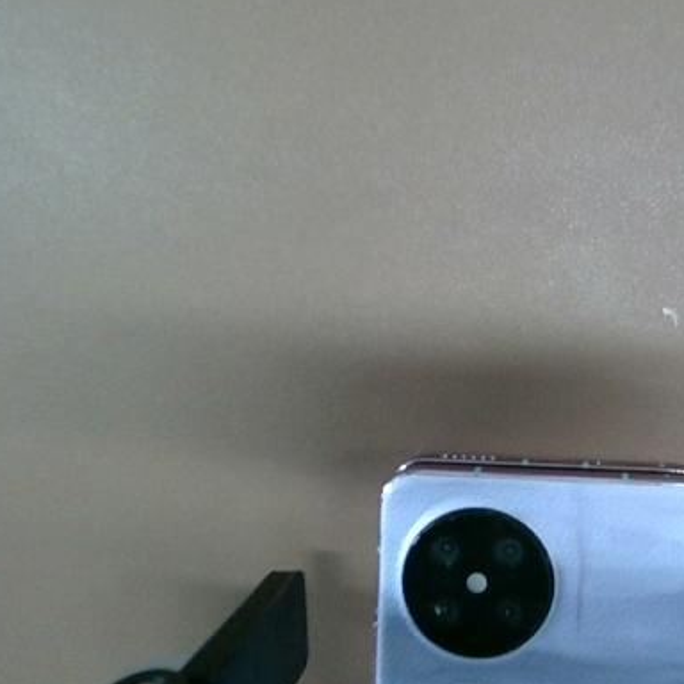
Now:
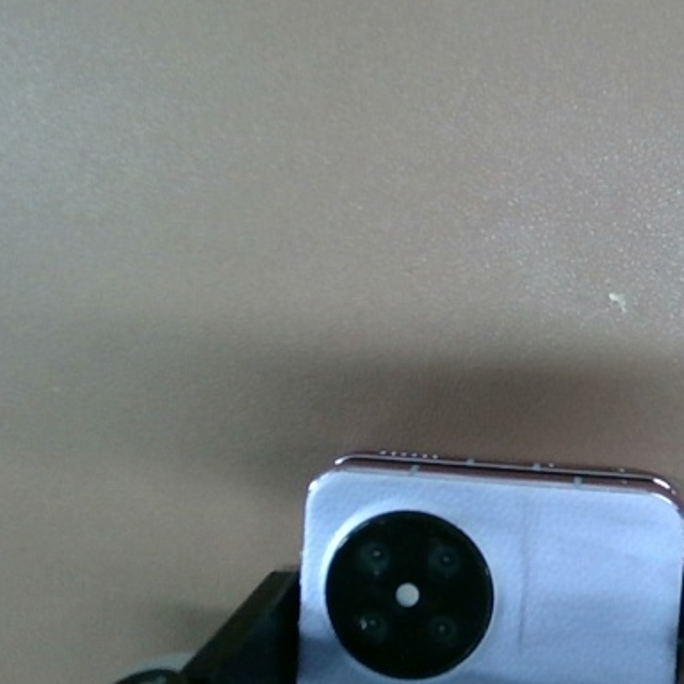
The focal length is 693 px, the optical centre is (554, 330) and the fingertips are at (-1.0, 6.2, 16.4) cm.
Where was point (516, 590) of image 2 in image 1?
[573, 575]
